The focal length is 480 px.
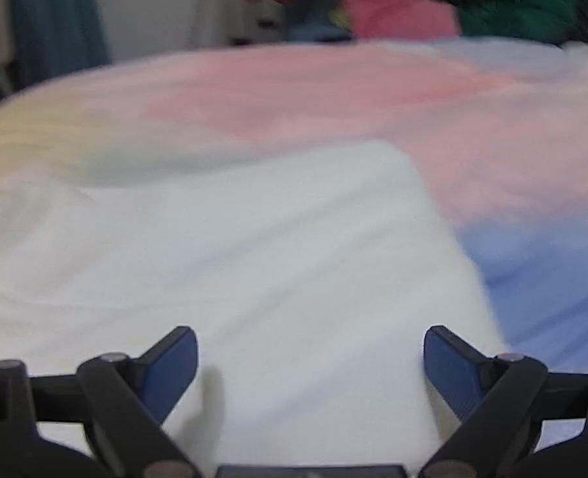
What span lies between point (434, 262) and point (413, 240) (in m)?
0.019

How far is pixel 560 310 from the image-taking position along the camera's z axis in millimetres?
243

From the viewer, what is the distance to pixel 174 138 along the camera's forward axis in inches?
17.34

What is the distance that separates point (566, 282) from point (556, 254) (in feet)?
0.087

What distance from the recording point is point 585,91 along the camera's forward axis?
45.0 cm

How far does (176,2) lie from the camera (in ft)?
5.530

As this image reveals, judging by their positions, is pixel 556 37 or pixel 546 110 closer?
pixel 546 110

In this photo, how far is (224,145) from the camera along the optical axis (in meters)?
0.422

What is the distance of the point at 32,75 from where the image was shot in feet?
5.765

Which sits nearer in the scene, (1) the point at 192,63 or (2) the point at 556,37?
(1) the point at 192,63

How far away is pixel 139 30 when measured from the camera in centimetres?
175.8

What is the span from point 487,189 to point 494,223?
1.43 inches

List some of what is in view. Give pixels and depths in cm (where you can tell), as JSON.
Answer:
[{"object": "pastel bed cover", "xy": [563, 155], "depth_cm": 36.1}, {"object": "white garment", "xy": [206, 259]}]

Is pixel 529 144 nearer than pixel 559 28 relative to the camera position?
Yes

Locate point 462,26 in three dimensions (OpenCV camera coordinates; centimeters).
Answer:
(43.9, -55.6, 113.2)

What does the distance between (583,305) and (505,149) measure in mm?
172

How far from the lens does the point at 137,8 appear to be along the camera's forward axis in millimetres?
1703

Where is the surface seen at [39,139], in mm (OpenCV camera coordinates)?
(-284, -108, 478)
